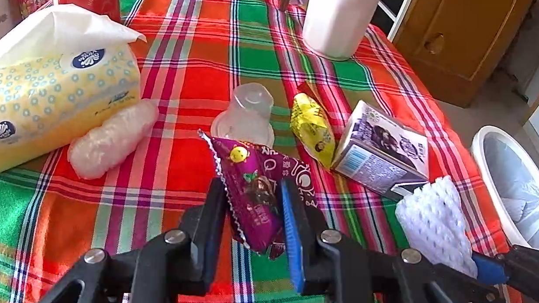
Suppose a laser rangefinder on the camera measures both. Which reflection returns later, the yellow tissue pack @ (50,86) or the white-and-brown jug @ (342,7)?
The white-and-brown jug
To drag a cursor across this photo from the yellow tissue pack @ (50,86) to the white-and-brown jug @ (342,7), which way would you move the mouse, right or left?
Right
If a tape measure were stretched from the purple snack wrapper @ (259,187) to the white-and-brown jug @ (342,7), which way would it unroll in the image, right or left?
Right
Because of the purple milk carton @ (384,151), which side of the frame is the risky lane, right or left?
Right
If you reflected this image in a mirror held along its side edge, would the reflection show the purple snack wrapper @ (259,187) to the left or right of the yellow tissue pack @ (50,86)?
Left
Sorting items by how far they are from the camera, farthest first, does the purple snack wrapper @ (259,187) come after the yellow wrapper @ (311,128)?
Yes
